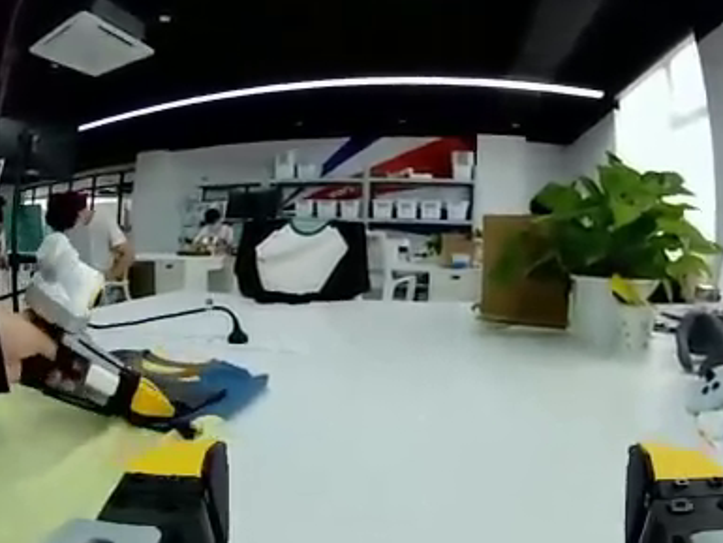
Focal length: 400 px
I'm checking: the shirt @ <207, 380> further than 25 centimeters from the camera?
Yes.
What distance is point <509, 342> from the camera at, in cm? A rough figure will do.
~68 centimeters.
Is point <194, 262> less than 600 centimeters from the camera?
Yes.
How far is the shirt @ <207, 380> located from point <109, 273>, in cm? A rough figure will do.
~230 centimeters.
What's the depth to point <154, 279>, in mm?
~3491 millimeters.
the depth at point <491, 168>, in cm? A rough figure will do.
~501 centimeters.
